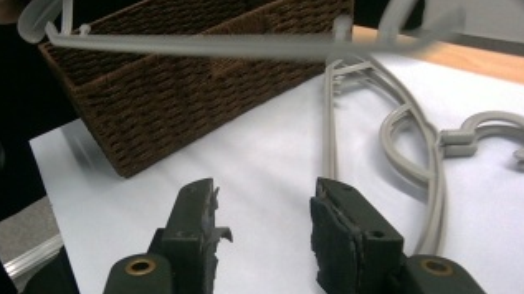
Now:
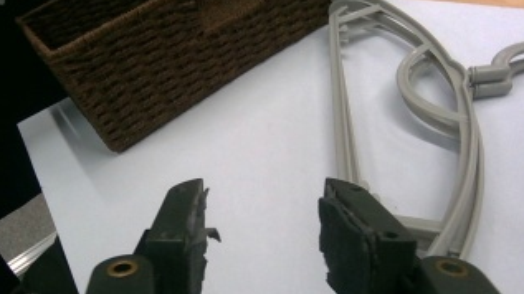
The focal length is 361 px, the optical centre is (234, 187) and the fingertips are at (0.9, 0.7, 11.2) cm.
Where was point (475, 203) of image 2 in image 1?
[437, 250]
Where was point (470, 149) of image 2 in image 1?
[435, 202]
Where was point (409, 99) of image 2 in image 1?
[389, 153]
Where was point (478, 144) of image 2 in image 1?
[443, 199]
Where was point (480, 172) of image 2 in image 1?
[443, 223]
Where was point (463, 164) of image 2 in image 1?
[430, 215]
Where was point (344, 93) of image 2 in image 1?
[333, 139]
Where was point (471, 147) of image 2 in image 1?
[437, 201]
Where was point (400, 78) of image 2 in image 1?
[383, 132]
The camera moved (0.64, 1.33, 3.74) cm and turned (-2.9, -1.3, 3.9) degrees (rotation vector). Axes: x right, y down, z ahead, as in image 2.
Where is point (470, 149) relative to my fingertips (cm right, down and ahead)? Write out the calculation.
Match in image 1: (435, 202)
Lens distortion: small
Corrected for the turn = (435, 202) rotated by (2.9, 1.3, -3.9) degrees = (446, 170)
Shift in x = 446 - 470 = -24 px
Pixels from centre = 446 - 234 = 212 px
Depth = (focal length × move right - pixels from centre × move ahead) / shift = (361 × 0.64 - 212 × 3.74) / (-24) = (231.04 - 792.88) / (-24) = -561.84 / (-24) = 23.4 cm
Right of the camera ≈ 15.5 cm
Down from the camera ≈ -2.5 cm
From the fingertips = (right, down, depth) - fingertips = (15.5, -2.5, 23.4) - (0.9, 0.7, 11.2) = (14.6, -3.2, 12.2) cm
Would closing now pinch that exact spot? no
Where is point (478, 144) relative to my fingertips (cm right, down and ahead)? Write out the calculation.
Match in image 1: (443, 199)
Lens distortion: small
Corrected for the turn = (443, 199) rotated by (2.9, 1.3, -3.9) degrees = (454, 166)
Shift in x = 454 - 478 = -24 px
Pixels from centre = 454 - 234 = 220 px
Depth = (focal length × move right - pixels from centre × move ahead) / shift = (361 × 0.64 - 220 × 3.74) / (-24) = (231.04 - 822.8) / (-24) = -591.76 / (-24) = 24.7 cm
Right of the camera ≈ 16.9 cm
Down from the camera ≈ -3.0 cm
From the fingertips = (right, down, depth) - fingertips = (16.9, -3.0, 24.7) - (0.9, 0.7, 11.2) = (16.0, -3.7, 13.5) cm
Would closing now pinch that exact spot? no
